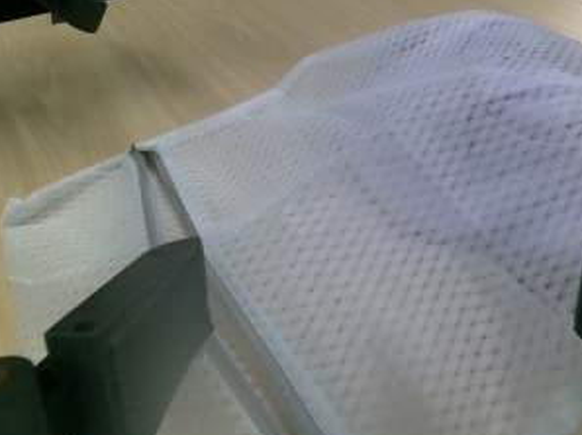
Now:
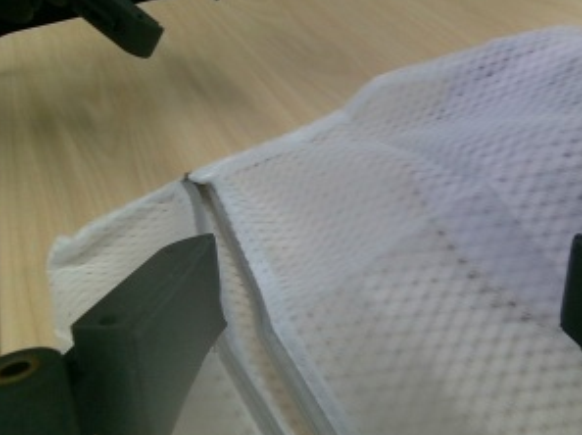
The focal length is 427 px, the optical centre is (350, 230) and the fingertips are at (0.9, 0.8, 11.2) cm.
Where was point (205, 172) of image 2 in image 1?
[150, 142]
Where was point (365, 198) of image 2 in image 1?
[291, 154]
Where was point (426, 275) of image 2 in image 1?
[334, 202]
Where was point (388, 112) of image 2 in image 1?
[317, 87]
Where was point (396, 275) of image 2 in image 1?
[309, 203]
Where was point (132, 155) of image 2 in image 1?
[82, 134]
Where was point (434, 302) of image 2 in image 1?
[340, 223]
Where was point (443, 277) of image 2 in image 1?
[349, 203]
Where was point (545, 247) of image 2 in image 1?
[433, 175]
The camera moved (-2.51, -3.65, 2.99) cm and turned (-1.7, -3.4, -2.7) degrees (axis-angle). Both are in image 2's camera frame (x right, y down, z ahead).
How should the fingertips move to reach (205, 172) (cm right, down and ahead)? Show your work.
Same point in image 1: (150, 142)
Lens distortion: small
Without the rotation = (150, 142) rotated by (1.7, 3.4, 2.7) degrees = (183, 123)
Disparity in y = 123 − 172 = -49 px
Pixels from centre = 123 − 230 = -107 px
Depth = (focal length × move down − pixels from centre × move ahead) ÷ disparity = (427 × (-3.65) − (-107) × 2.99) ÷ (-49) = (-1558.55 − (-319.93)) ÷ (-49) = -1238.62 ÷ (-49) = 25.3 cm
Right of the camera = (x − centre x) × depth ÷ focal length = (205 − 350) × 25.3 ÷ 427 = -8.6 cm
Down from the camera = (y − centre y) × depth ÷ focal length = (172 − 230) × 25.3 ÷ 427 = -3.4 cm
From the fingertips = (right, down, depth) − fingertips = (-8.6, -3.4, 25.3) − (0.9, 0.8, 11.2) = (-9.5, -4.2, 14.1) cm
Would closing now pinch that exact spot? no
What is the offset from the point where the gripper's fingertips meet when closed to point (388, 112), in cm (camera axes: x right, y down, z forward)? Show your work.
Same point in image 1: (317, 87)
Lens distortion: small
Without the rotation = (317, 87) rotated by (1.7, 3.4, 2.7) degrees = (349, 72)
Disparity in y = 72 − 112 = -40 px
Pixels from centre = 72 − 230 = -158 px
Depth = (focal length × move down − pixels from centre × move ahead) ÷ disparity = (427 × (-3.65) − (-158) × 2.99) ÷ (-40) = (-1558.55 − (-472.42)) ÷ (-40) = -1086.13 ÷ (-40) = 27.2 cm
Right of the camera = (x − centre x) × depth ÷ focal length = (388 − 350) × 27.2 ÷ 427 = 2.4 cm
Down from the camera = (y − centre y) × depth ÷ focal length = (112 − 230) × 27.2 ÷ 427 = -7.5 cm
From the fingertips = (right, down, depth) − fingertips = (2.4, -7.5, 27.2) − (0.9, 0.8, 11.2) = (1.5, -8.3, 16.0) cm
Would closing now pinch that exact spot? no
